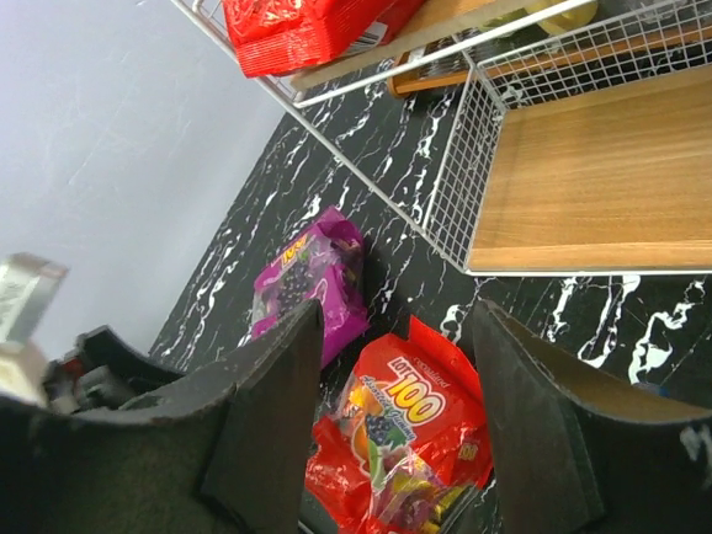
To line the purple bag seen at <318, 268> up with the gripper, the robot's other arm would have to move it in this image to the right.
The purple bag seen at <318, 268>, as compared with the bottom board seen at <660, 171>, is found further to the left in the image.
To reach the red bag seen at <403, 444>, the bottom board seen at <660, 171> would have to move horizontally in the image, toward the left.
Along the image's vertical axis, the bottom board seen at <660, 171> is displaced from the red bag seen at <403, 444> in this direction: up.
